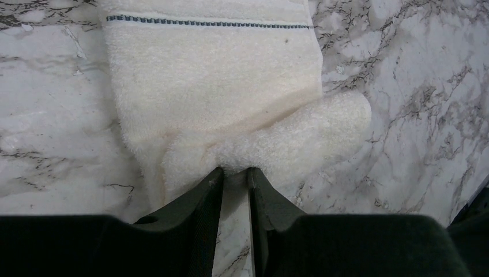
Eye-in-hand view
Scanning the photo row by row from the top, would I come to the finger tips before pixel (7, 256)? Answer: Yes.
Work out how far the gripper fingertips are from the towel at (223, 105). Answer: Something like 1.8 in.
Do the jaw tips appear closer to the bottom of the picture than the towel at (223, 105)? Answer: Yes.
